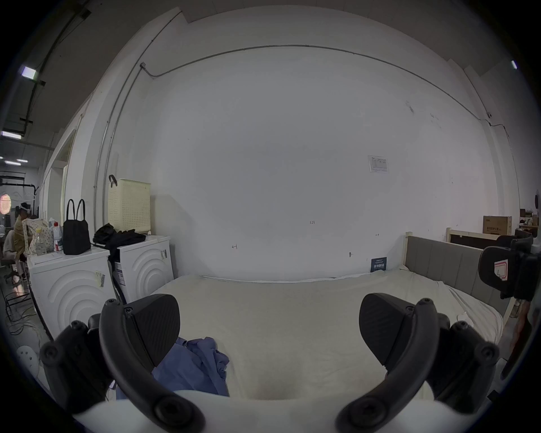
> How far away does point (314, 272) sit from the point where this was shot? [m]
around 1.26 m
> i need the depth for point (164, 175)
[m]
around 1.36 m
> how far away is point (164, 175) from point (188, 92)
[m]
around 1.03 m
> Point (348, 195) is how far from the camera? [m]
around 1.24 m
> Give me the range from the camera to point (399, 153). [m]
around 1.19 m
> Taking depth into account, what's the distance between point (314, 272) and point (225, 258)? [m]
around 0.76 m
> Point (348, 195) and point (342, 198): distance? [m]
around 0.07 m
> Report the depth value at point (188, 92). [m]
around 1.33 m
